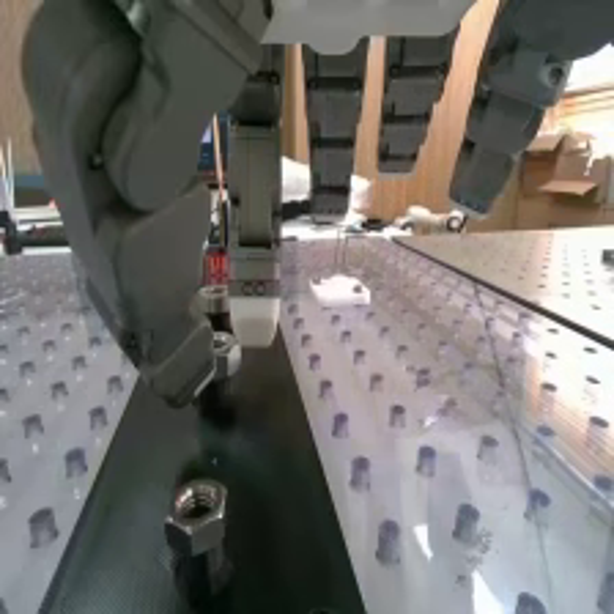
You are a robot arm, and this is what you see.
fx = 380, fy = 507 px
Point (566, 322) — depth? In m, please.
approx. 0.243 m

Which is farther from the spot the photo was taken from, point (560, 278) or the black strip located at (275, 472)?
point (560, 278)

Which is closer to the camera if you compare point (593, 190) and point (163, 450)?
point (163, 450)

